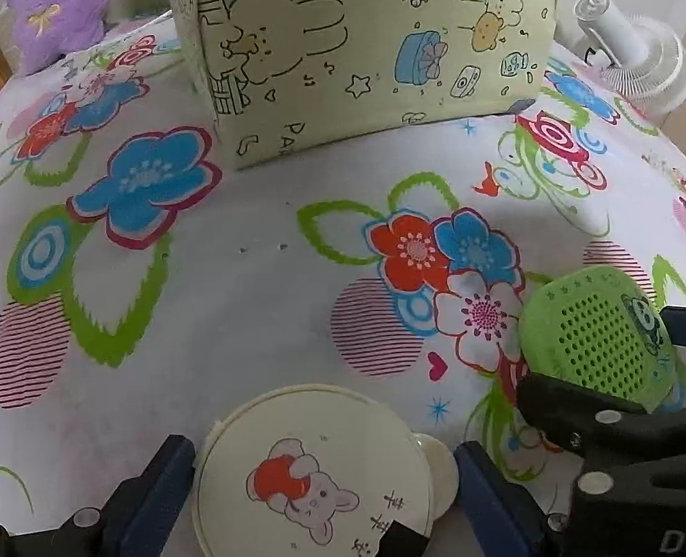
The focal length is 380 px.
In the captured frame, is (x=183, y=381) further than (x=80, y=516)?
Yes

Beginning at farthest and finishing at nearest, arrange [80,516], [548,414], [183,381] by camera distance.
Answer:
[183,381] > [548,414] > [80,516]

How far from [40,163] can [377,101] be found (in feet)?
0.732

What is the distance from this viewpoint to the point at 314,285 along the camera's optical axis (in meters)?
0.145

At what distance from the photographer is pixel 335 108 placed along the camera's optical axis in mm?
169

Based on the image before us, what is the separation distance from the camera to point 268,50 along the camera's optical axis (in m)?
0.130

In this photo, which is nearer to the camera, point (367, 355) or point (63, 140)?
point (367, 355)

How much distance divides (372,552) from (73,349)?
136 mm

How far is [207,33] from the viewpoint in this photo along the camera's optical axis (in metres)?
0.115

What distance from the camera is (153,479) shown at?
0.251 ft

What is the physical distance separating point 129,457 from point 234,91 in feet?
0.480

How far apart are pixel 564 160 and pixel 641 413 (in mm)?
190

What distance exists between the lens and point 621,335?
133 millimetres

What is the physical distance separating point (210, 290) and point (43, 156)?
19.3cm

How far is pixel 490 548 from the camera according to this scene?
0.229ft

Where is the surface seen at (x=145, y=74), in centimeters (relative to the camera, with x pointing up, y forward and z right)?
(17.8, 25.1, -15.8)

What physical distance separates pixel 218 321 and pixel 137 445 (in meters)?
0.055

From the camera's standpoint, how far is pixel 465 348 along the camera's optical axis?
135 millimetres

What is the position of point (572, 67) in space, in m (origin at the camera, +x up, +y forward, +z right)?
(0.256, 0.328, 0.263)

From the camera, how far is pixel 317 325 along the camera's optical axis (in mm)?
136

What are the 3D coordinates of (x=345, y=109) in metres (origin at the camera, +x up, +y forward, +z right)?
(0.083, 0.172, 0.002)

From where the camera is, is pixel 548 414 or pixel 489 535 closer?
pixel 489 535

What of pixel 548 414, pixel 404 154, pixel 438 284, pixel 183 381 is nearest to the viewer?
pixel 548 414
